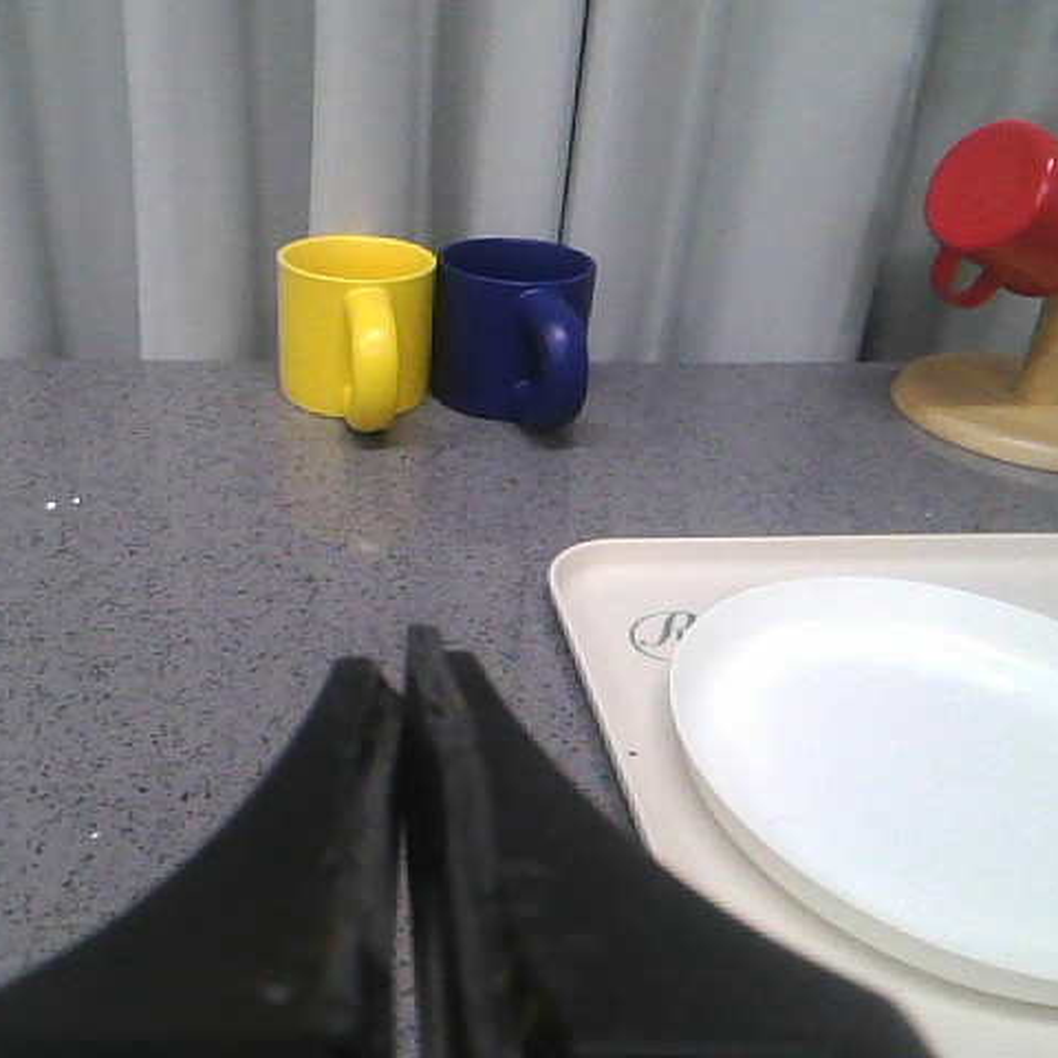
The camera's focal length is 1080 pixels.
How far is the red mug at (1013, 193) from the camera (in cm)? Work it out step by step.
True size: about 8.4 cm
Opposite edges: (1013, 120), (1013, 292)
Apparent size = 292 - 120 = 172 px
Depth = focal length * true size / apparent size = 1080 * 8.4 / 172 = 52.7 cm
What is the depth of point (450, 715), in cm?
10.2
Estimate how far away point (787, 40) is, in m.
0.608
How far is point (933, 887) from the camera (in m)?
0.318
